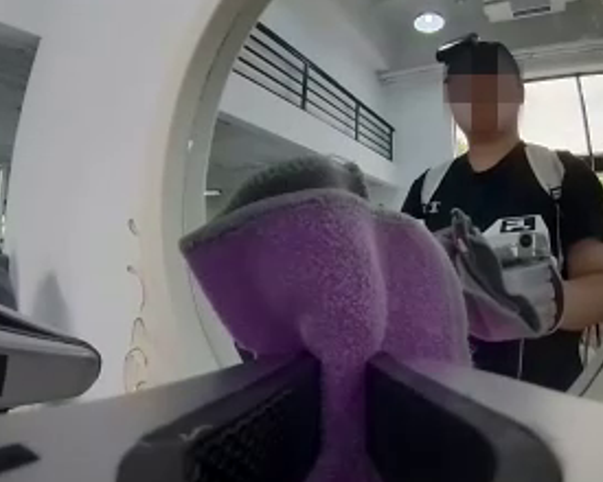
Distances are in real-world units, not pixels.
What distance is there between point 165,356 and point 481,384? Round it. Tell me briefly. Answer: roughly 37 centimetres
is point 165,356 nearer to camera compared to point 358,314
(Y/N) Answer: N
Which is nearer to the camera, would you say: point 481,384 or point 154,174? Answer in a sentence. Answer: The nearer one is point 481,384.
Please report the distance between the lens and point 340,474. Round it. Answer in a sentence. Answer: The camera is 11 centimetres from point 340,474.
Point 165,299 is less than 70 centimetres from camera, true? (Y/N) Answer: Y
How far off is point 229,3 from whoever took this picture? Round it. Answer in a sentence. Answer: I'd estimate 35 centimetres.
